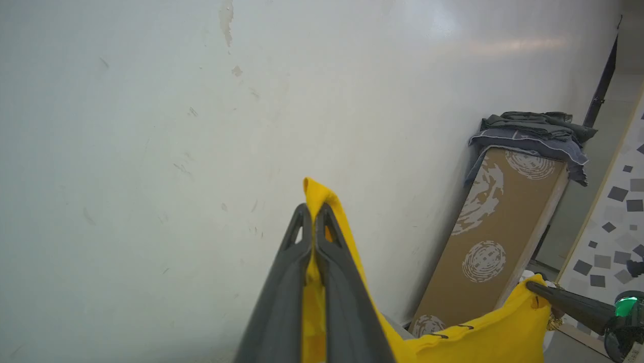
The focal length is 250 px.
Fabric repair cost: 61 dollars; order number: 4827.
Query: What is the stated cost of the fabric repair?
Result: 61 dollars
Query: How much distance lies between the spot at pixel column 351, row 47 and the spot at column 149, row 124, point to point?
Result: Roughly 41.5 centimeters.
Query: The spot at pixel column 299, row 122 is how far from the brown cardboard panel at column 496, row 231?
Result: Roughly 86.0 centimeters.
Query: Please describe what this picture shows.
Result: A gripper in the foreground pinches yellow fabric that stretches toward another dark implement at the right, in front of a pale, marked wall and a brown cardboard object with white circular designs and dark folded fabric on top.
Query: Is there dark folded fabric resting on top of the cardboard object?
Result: Yes, there is.
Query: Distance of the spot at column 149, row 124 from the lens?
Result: Roughly 37.1 centimeters.
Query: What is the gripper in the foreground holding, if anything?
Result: A piece of yellow fabric
